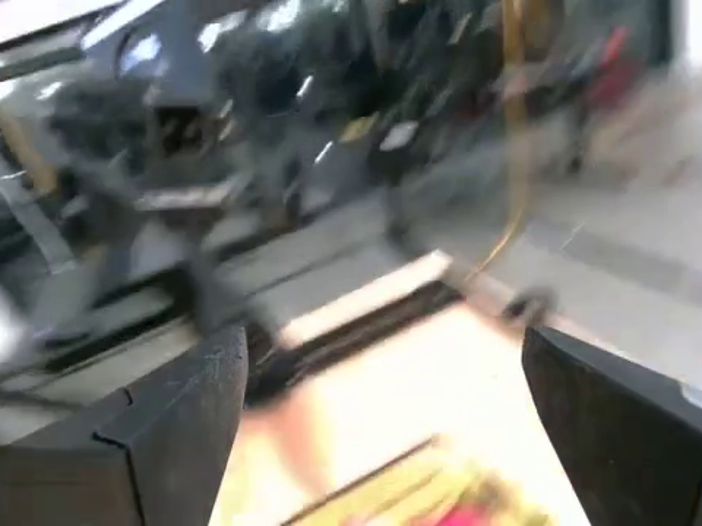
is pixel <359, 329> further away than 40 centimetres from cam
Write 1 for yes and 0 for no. 1
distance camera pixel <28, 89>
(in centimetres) about 304.5 centimetres
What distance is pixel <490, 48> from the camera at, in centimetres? about 242.3 centimetres
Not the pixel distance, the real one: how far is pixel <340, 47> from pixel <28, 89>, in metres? about 2.115 metres
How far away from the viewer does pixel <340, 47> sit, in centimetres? about 344.0 centimetres
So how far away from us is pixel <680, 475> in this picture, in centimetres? about 6.3 centimetres
